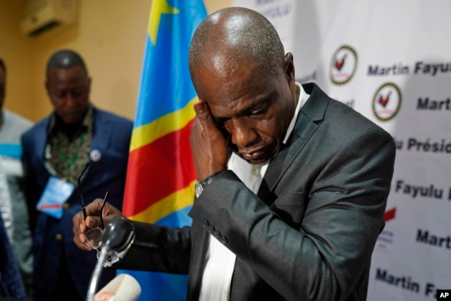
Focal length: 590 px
The camera is separated from the suit lapel at 295,141 by 1.04 m.
